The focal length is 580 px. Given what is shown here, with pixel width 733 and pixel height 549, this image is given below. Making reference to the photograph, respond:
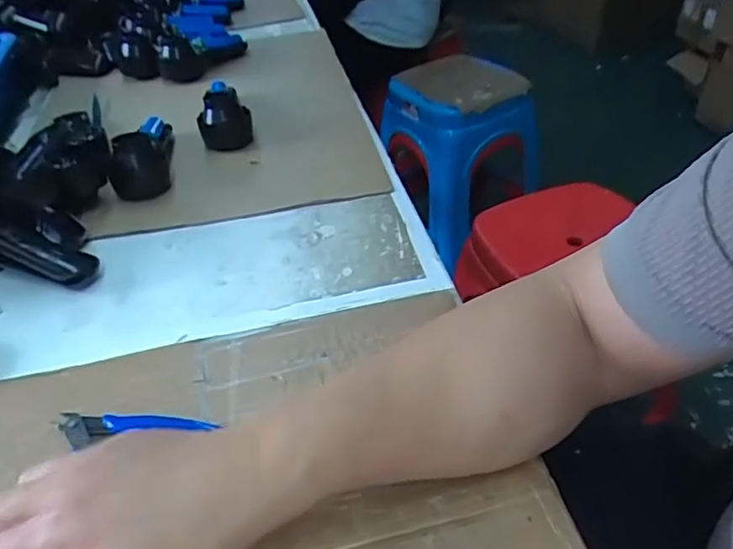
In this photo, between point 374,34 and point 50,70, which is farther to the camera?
point 374,34

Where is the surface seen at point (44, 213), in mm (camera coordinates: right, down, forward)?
(-301, -57, 545)

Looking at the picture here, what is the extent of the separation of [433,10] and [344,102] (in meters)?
0.862

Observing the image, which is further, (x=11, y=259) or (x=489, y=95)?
(x=489, y=95)

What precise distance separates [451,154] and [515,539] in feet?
3.594

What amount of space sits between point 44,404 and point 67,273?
13.2 cm

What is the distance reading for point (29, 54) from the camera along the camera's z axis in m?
0.853

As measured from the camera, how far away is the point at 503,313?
0.358m

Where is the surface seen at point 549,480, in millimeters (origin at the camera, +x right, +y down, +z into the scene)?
(107, 121, 341)

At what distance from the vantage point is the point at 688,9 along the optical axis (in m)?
2.260

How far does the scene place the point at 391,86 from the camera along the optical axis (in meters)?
1.410

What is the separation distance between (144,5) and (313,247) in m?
0.729

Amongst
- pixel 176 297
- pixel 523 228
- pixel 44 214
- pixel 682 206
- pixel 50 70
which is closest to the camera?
pixel 682 206

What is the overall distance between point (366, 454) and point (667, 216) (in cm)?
20.2

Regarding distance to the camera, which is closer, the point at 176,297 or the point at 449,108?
the point at 176,297

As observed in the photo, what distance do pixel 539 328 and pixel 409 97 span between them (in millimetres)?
1116

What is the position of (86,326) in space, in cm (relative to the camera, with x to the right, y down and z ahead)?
(-22.3, 4.2, 46.5)

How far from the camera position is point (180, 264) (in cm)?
51.6

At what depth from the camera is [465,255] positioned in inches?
40.04

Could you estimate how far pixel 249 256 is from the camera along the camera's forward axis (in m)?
0.525

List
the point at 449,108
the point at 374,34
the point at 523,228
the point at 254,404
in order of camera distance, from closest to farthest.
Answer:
the point at 254,404
the point at 523,228
the point at 449,108
the point at 374,34

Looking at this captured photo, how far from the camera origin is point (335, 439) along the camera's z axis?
0.287 metres

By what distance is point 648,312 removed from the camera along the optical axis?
0.311 m
